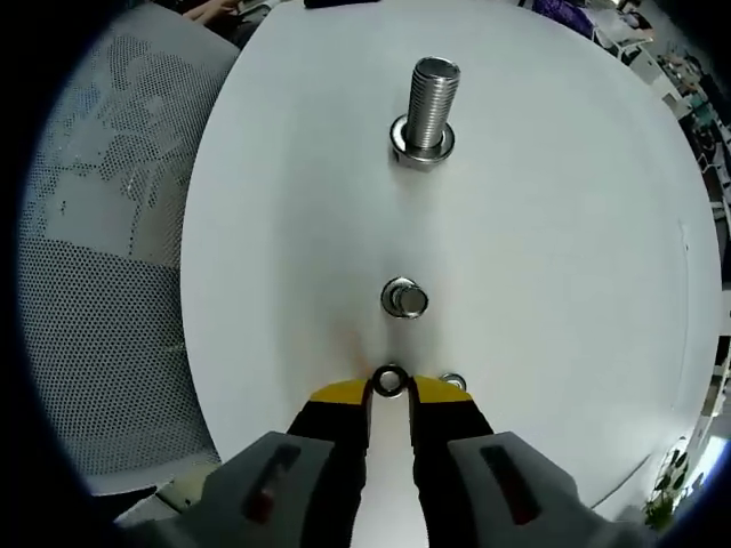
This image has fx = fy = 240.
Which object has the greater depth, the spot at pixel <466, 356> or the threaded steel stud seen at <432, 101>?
the spot at pixel <466, 356>

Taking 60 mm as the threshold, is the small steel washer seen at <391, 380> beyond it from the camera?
yes

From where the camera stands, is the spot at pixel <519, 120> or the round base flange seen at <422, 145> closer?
the round base flange seen at <422, 145>

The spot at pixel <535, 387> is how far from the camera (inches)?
4.8 in

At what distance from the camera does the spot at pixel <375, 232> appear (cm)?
13.2 cm

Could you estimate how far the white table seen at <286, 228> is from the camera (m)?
0.133 m

